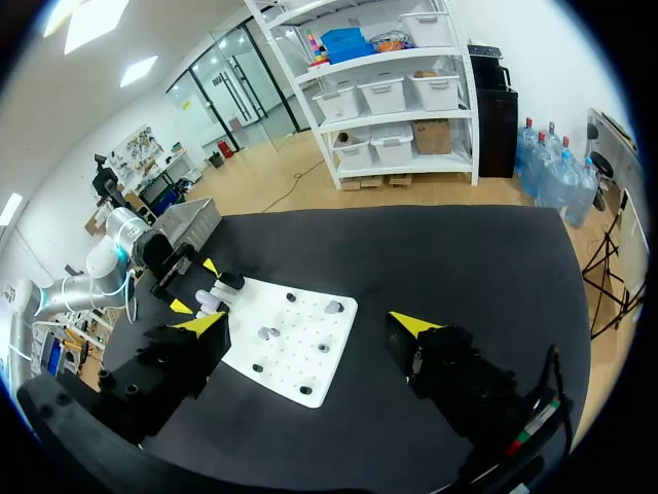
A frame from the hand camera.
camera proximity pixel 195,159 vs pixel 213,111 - pixel 213,111
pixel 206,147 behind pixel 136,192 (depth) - 1.3 meters
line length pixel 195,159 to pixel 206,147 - 0.4 meters
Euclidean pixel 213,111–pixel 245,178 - 2.0 meters
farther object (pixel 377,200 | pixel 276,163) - pixel 276,163
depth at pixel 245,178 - 2.9 meters
